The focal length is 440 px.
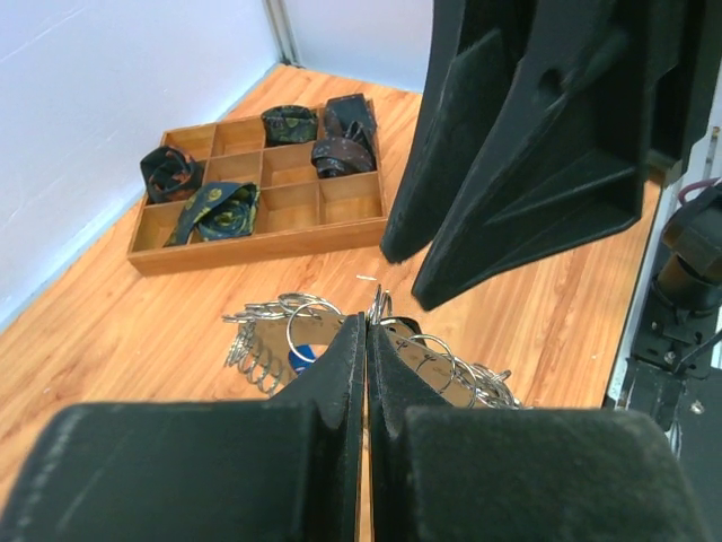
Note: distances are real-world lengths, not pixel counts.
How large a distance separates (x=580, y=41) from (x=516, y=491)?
0.105 m

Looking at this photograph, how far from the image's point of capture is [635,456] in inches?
1.27

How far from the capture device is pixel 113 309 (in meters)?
0.585

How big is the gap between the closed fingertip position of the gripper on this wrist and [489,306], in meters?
0.397

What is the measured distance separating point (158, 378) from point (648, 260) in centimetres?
60.3

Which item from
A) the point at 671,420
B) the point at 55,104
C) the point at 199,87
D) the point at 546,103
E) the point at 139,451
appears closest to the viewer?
the point at 139,451

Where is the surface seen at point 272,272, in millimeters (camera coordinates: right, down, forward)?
(-127, -3, 586)

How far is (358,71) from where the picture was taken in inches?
34.07

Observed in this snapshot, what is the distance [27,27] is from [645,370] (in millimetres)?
811

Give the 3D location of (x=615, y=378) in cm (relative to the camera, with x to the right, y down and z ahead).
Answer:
(25.8, 10.8, 45.5)

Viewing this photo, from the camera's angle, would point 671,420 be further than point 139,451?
Yes

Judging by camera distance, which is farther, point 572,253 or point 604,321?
point 572,253

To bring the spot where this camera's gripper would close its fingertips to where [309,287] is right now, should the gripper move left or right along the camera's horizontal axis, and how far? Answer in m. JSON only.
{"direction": "left", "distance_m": 0.074}

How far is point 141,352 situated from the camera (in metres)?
0.543

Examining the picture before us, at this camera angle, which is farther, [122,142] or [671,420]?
[122,142]

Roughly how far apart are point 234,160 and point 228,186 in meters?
0.094

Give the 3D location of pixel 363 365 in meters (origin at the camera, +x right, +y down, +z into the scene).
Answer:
(-0.001, 0.021, 0.103)

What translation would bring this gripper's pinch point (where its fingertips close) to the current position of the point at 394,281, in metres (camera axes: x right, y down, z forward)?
(0.034, -0.010, 0.405)

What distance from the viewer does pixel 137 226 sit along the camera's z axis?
603 millimetres

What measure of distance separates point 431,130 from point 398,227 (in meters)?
0.037

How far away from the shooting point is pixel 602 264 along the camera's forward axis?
0.531m

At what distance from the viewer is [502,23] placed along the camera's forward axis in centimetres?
13.8

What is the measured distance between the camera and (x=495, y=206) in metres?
0.138

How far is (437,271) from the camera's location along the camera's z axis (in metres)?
0.146

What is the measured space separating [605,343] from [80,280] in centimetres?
68.6

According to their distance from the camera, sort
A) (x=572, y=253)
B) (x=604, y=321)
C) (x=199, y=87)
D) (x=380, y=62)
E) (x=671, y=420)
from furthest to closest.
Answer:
(x=380, y=62) > (x=199, y=87) > (x=572, y=253) > (x=604, y=321) > (x=671, y=420)

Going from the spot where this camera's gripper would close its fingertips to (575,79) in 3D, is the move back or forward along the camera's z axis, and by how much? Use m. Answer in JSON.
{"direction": "back", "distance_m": 0.043}
